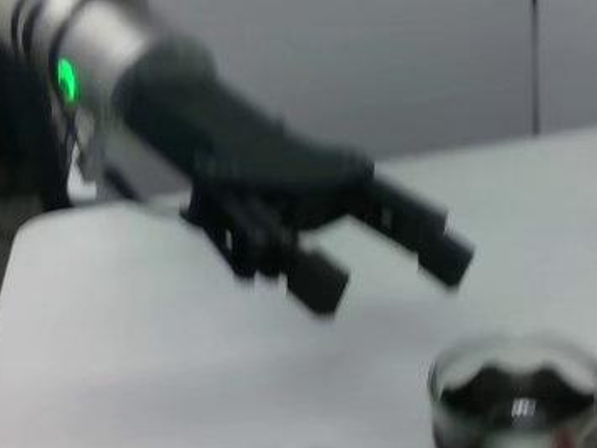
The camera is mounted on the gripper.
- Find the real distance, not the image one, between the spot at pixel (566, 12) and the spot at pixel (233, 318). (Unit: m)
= 0.406
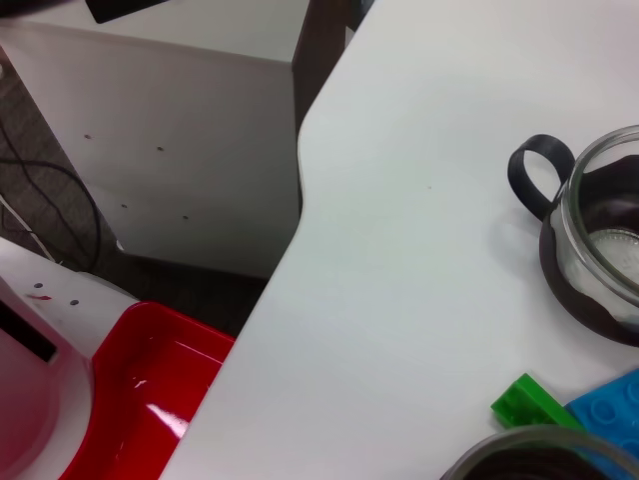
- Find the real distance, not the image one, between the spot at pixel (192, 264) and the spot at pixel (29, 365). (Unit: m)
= 0.433
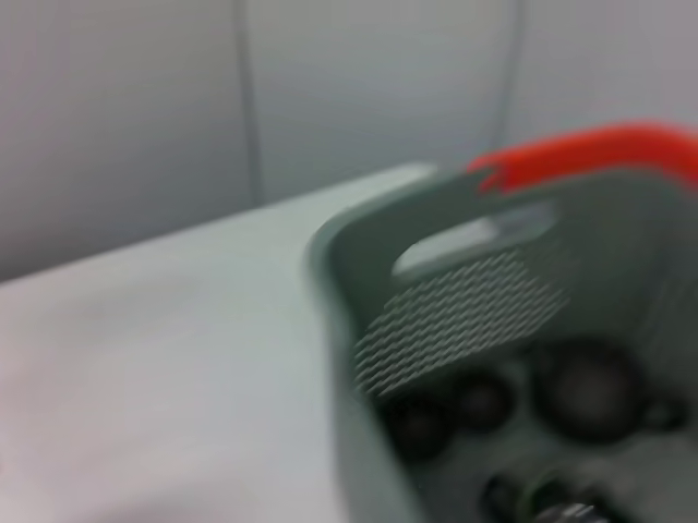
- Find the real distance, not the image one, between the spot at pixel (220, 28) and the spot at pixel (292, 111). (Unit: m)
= 0.119
